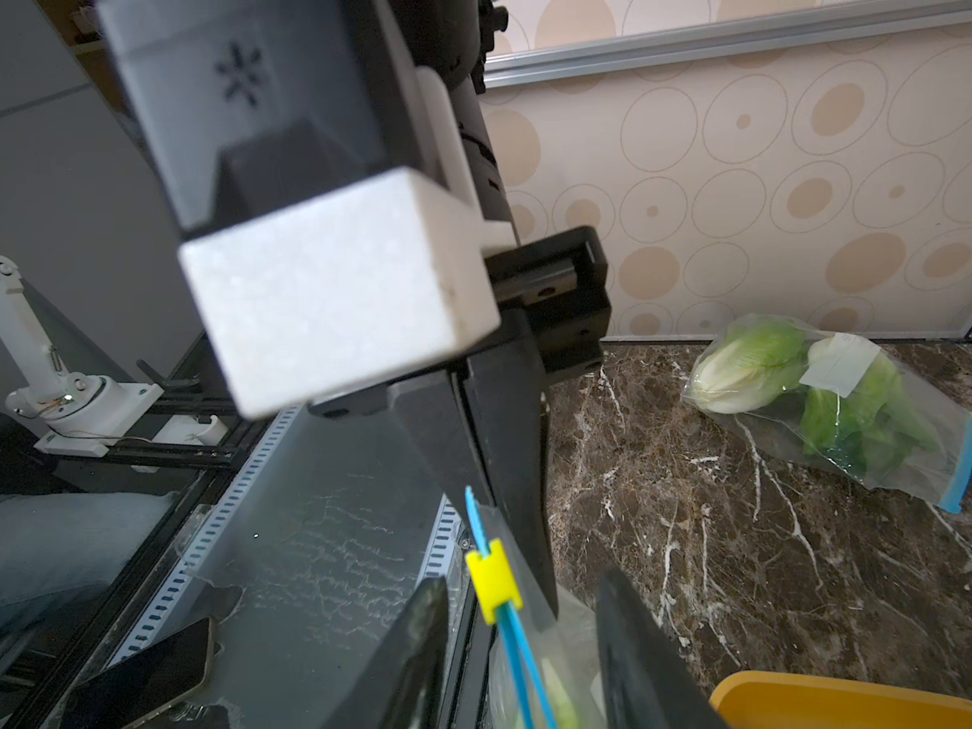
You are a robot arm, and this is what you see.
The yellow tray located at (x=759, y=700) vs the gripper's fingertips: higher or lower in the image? lower
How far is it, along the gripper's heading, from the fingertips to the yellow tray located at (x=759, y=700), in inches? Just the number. 5.6
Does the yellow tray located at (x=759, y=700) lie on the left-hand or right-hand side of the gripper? right
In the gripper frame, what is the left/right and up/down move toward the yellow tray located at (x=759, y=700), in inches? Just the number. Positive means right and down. (8.5, 13.1)
